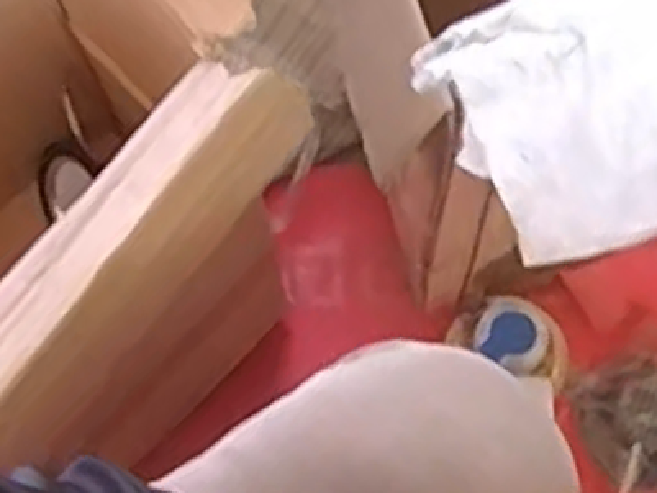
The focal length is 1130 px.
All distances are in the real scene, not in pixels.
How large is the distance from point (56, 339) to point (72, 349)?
0.036ft

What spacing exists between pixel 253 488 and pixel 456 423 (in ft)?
0.249

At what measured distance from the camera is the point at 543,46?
0.480m

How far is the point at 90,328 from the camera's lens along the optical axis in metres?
0.509

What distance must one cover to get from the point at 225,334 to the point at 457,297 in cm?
19.1

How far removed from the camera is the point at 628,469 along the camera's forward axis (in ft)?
2.734

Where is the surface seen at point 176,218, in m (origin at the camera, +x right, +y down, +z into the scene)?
(-0.069, -0.012, 0.525)

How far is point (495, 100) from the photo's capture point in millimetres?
483

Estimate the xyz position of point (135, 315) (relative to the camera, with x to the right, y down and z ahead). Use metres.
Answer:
(-0.089, 0.032, 0.531)

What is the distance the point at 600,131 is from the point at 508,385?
13.5 centimetres

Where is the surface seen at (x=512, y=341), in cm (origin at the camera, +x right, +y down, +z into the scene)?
(14.1, 7.3, 85.2)

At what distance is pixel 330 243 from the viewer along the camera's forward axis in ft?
3.174

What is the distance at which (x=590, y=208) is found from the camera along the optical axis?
0.511 m

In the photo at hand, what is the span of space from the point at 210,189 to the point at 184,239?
0.027 meters

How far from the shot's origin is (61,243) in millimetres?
522

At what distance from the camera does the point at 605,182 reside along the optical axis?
50.0 centimetres

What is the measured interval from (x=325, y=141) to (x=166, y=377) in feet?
0.889

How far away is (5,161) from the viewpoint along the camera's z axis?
911 mm
